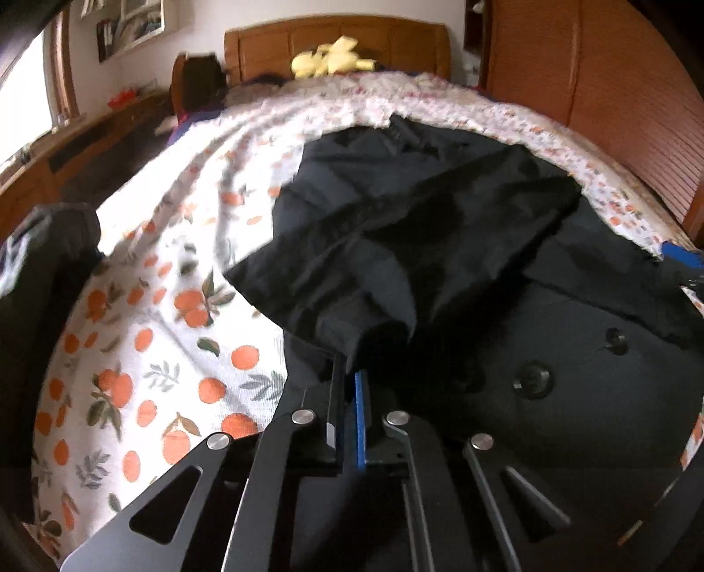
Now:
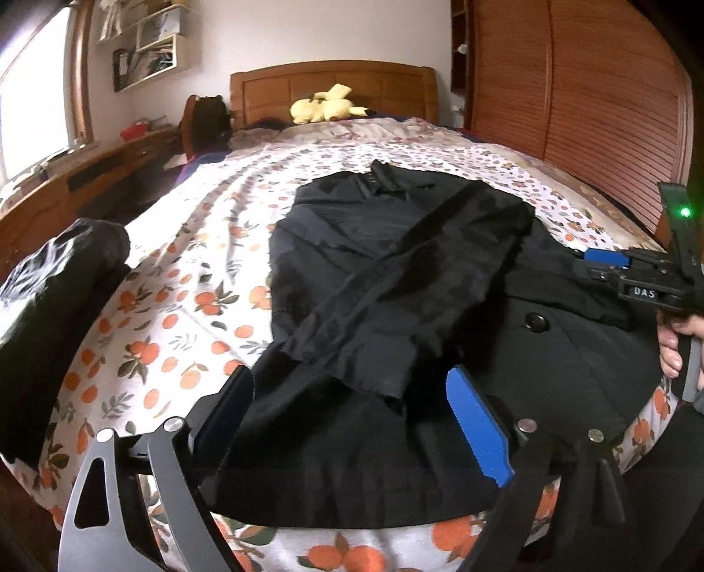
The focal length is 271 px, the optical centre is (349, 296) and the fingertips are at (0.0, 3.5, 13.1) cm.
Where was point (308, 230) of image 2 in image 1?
[325, 196]
